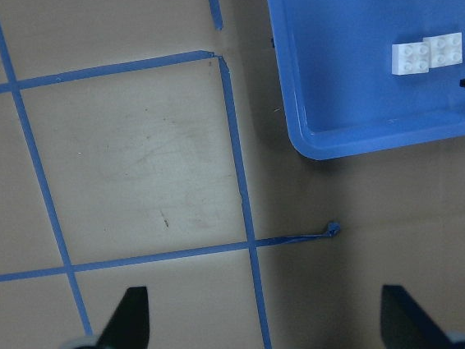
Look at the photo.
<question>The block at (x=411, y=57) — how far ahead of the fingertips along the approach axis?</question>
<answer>10 inches.</answer>
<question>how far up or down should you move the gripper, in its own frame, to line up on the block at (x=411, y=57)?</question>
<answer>Up: 5 inches.</answer>
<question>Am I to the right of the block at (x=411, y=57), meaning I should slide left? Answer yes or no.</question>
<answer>No.</answer>
